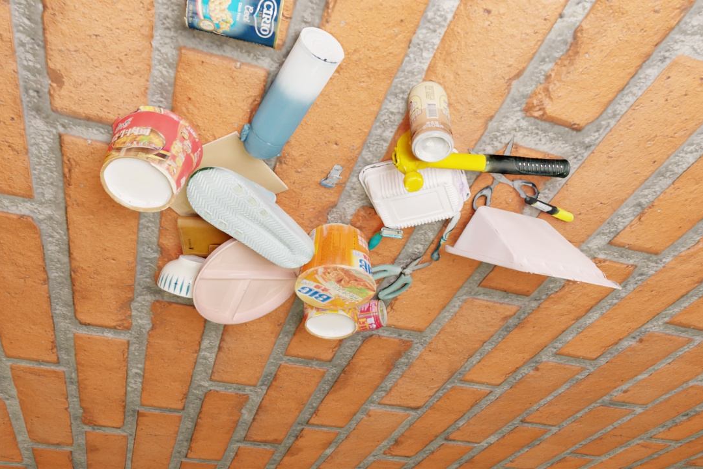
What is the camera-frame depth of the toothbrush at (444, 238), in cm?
112.2
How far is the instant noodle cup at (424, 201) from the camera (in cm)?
101.7
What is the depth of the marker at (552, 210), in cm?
107.5
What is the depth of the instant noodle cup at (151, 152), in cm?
90.4
